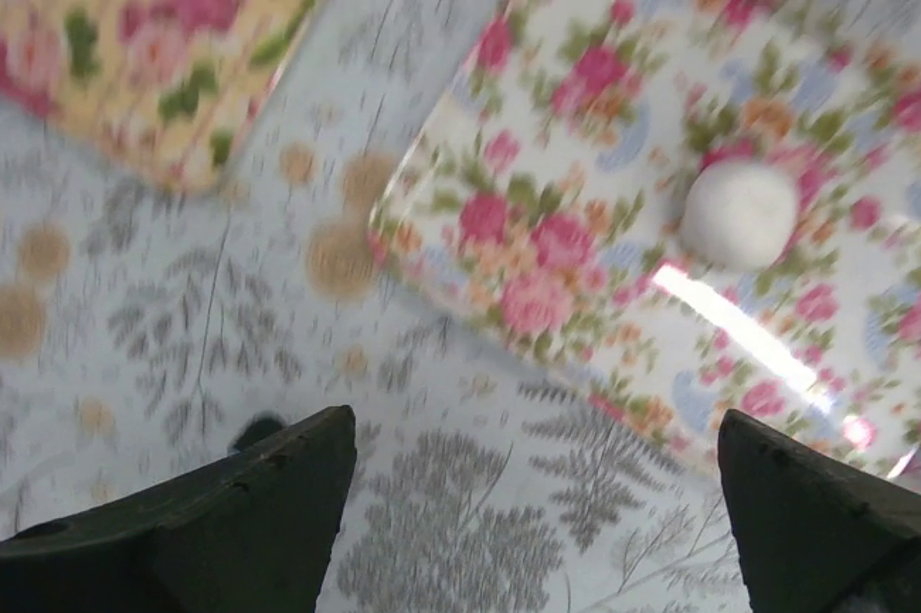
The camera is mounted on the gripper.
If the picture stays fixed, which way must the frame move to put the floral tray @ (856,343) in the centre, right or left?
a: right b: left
a: right
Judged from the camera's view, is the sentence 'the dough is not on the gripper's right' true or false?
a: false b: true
a: false
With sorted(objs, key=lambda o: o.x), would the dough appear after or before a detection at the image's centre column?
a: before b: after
b: after
